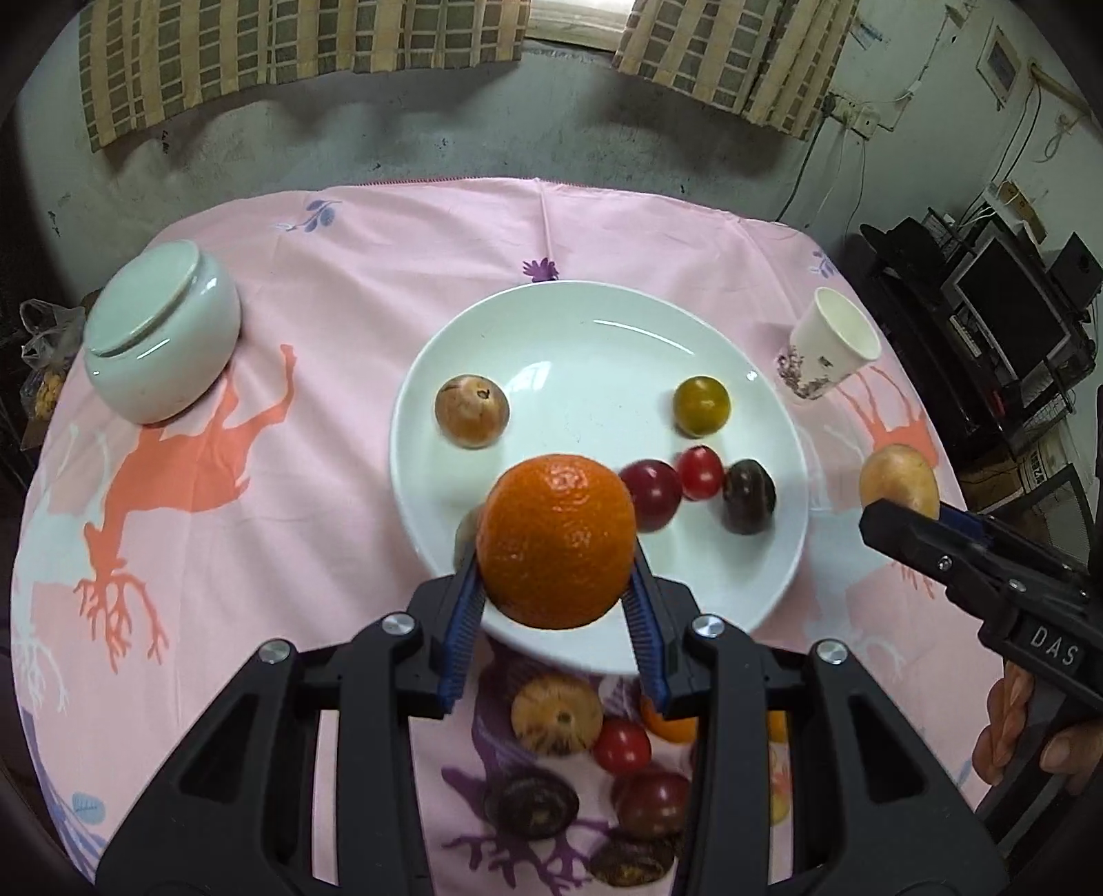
Suppose the robot spins its wrist half a turn around the camera's viewing axis. Would the dark purple fruit at (x=749, y=497) then appear right or left of the brown fruit at (x=473, y=409)?
Left

Between saying the paper cup at (x=831, y=340) is on the photo's right and saying it is on the photo's left, which is the mistake, the second or the first?
The second

To group a napkin with the paper cup at (x=831, y=340), which side of the photo, right or left, should it be placed on?
Right

